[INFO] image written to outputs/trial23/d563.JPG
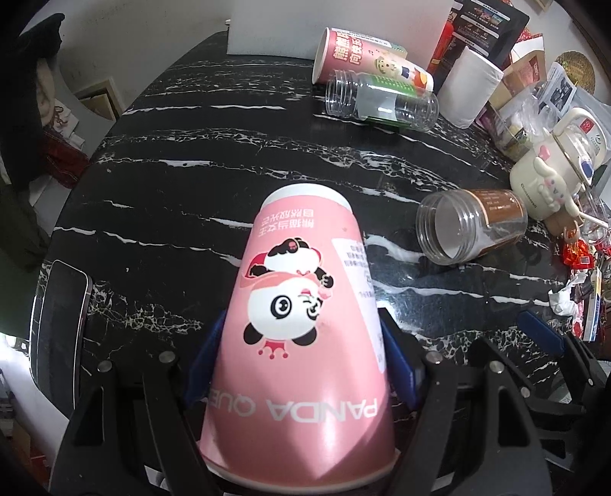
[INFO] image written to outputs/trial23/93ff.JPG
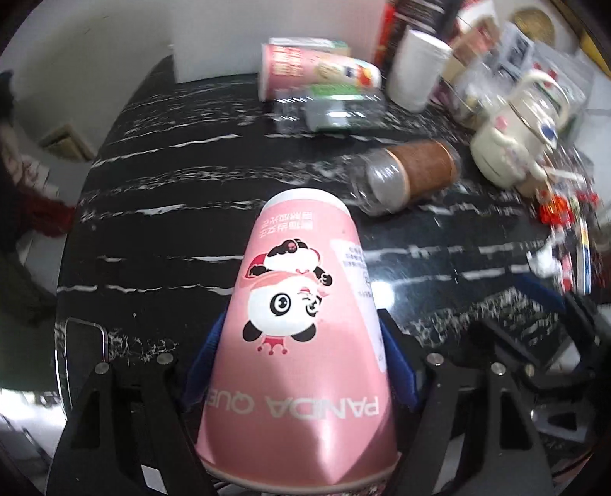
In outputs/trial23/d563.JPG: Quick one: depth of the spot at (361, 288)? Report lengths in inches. 3.9
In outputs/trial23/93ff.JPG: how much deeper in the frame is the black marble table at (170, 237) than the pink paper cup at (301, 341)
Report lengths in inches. 5.3
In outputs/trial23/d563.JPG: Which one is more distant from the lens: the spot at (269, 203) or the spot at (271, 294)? spot at (269, 203)
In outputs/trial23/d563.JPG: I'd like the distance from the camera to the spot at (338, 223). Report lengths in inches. 4.7
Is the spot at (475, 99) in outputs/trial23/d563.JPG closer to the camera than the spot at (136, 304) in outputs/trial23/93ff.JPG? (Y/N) N
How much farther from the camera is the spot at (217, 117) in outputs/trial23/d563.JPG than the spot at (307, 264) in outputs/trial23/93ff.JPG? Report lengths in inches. 5.2
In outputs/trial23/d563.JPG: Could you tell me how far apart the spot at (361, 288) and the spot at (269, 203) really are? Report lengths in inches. 2.8
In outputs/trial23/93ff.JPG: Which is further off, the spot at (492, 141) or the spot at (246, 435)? spot at (492, 141)
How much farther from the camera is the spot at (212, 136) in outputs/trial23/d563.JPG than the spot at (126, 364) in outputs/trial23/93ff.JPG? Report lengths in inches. 2.3
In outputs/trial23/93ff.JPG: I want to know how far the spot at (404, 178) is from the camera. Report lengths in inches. 7.3
